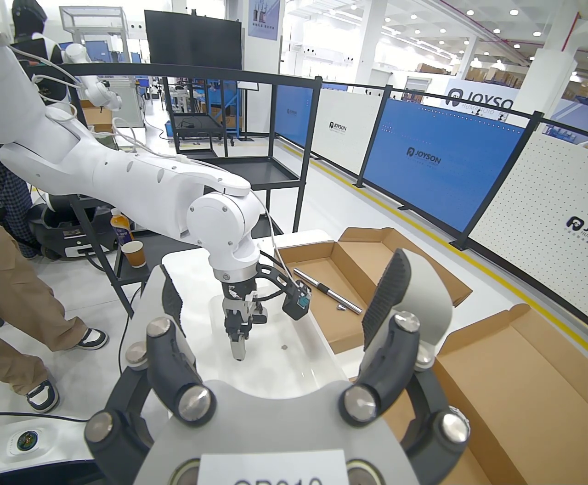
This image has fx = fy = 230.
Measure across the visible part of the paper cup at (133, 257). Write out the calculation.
True span: about 9.7 cm
Edges: (131, 241), (135, 267)
Apparent span = sqrt((135 - 131)^2 + (267 - 241)^2) = 26 px
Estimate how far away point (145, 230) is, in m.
0.95
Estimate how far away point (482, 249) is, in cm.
165.3
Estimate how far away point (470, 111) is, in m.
1.66
